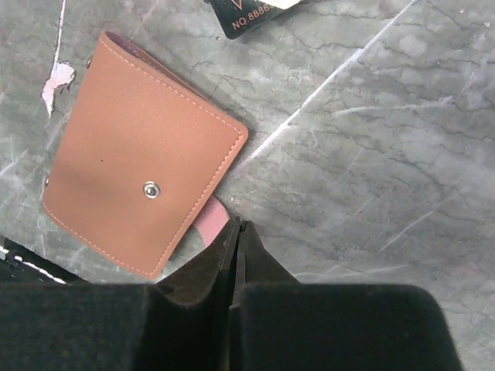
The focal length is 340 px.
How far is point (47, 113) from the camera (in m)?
0.184
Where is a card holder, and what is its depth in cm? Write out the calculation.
Position in the image: (151, 143)
Edge pixels: (70, 118), (202, 206)
Size in the image = √((202 − 70)² + (206 − 118)²) = 159 px
Physical size ≈ 7.6 cm
Distance = focal length × physical size / size in the image = 340 × 7.6 / 159 = 16.3 cm
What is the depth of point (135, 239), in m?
0.179
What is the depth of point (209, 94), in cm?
15.8
